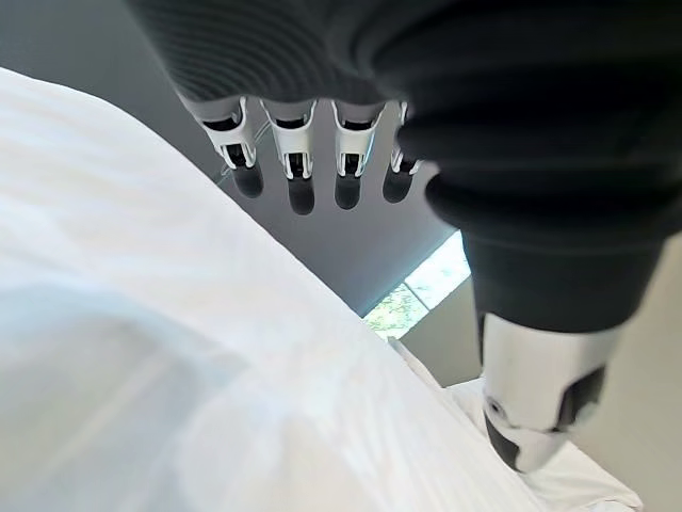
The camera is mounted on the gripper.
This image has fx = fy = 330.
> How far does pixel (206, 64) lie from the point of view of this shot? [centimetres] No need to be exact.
8
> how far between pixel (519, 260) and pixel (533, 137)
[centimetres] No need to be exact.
2
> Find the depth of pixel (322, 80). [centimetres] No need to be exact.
8
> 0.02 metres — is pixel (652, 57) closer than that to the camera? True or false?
false
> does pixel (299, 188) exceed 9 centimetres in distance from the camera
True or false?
true
